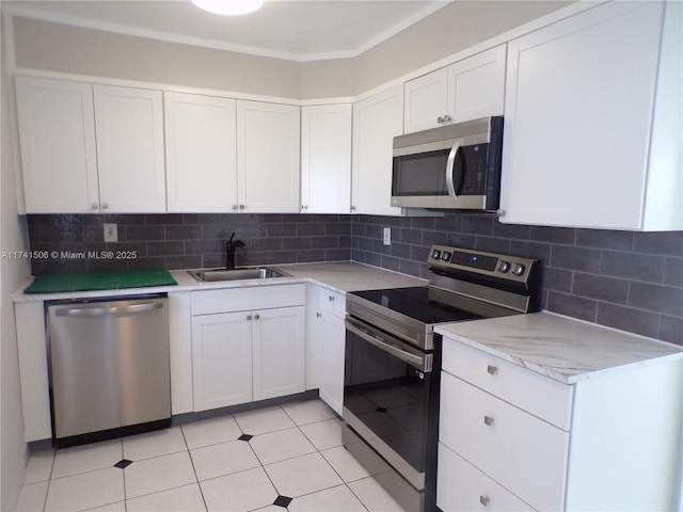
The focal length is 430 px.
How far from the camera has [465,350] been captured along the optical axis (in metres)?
1.70

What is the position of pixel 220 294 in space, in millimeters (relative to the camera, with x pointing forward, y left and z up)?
(2748, 766, -246)

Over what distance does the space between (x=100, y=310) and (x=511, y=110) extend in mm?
2335

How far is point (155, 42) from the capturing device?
273 cm

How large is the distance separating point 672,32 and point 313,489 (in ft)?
7.66

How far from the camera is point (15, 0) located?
7.62 feet

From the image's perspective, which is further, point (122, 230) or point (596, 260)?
point (122, 230)

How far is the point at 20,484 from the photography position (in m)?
2.14

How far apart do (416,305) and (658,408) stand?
3.36ft

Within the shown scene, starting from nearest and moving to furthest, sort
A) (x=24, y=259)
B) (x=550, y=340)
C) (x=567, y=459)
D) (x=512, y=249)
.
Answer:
(x=567, y=459), (x=550, y=340), (x=512, y=249), (x=24, y=259)

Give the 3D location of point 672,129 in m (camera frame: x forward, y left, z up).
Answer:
(1.39, -1.06, 0.40)

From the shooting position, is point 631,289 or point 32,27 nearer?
point 631,289

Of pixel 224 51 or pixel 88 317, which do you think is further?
pixel 224 51

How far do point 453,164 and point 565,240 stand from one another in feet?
1.95

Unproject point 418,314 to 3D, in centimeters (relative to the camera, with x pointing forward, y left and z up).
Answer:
(200, -36, -27)

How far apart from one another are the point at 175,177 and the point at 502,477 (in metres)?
2.47

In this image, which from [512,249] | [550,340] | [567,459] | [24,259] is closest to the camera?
[567,459]

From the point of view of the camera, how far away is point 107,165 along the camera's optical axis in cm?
265

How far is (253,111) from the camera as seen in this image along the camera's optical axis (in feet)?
9.91

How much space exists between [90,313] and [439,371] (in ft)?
6.25

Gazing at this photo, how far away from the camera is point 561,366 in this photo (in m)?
1.37

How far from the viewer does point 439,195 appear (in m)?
2.14

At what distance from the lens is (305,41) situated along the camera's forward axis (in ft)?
9.39
